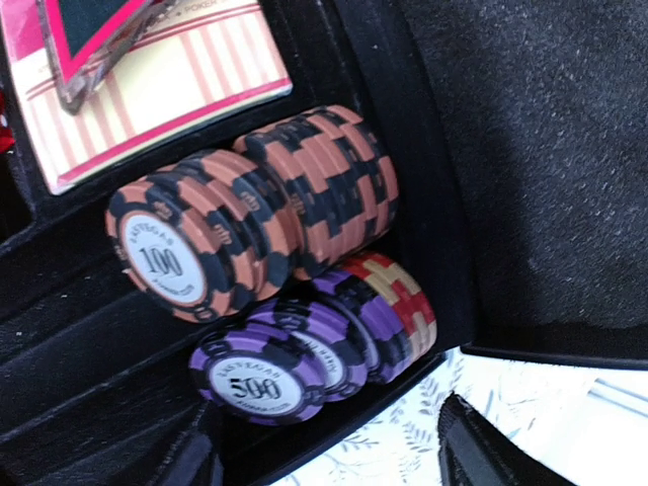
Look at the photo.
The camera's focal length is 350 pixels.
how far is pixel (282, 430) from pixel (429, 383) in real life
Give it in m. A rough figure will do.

0.09 metres

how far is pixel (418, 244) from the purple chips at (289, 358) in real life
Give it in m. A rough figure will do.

0.05 metres

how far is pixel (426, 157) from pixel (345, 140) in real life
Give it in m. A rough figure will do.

0.03 metres

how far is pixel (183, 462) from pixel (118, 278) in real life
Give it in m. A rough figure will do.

0.05 metres

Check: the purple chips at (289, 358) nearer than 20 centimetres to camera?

Yes

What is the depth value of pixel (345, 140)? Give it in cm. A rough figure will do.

7 centimetres

